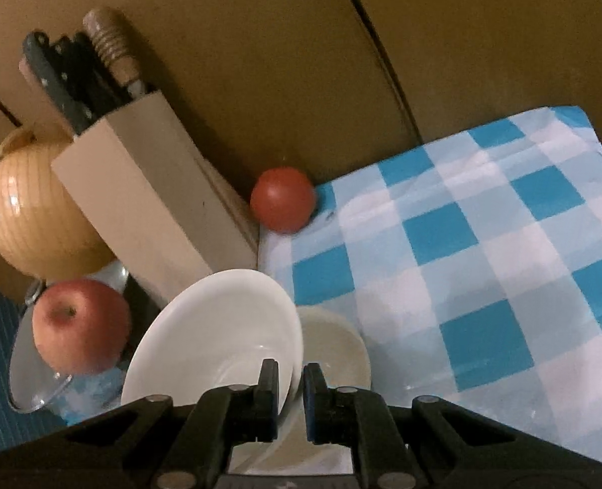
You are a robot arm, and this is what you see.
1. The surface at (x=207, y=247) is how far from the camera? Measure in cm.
roughly 30.0 centimeters
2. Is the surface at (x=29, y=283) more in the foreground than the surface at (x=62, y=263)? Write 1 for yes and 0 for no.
0
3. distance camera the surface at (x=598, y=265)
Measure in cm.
roughly 21.1 centimeters
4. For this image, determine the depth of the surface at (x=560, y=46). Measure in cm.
roughly 29.4 centimeters
